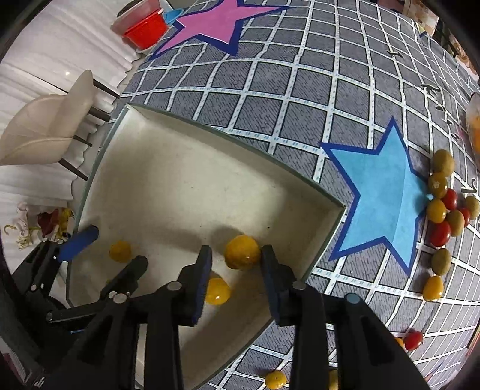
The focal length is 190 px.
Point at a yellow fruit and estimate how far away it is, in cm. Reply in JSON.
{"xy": [242, 251], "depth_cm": 11.5}
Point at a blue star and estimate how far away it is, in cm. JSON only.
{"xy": [389, 205], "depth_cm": 10.9}
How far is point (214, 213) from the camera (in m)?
0.144
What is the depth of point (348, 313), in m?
0.056
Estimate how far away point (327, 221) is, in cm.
11.0
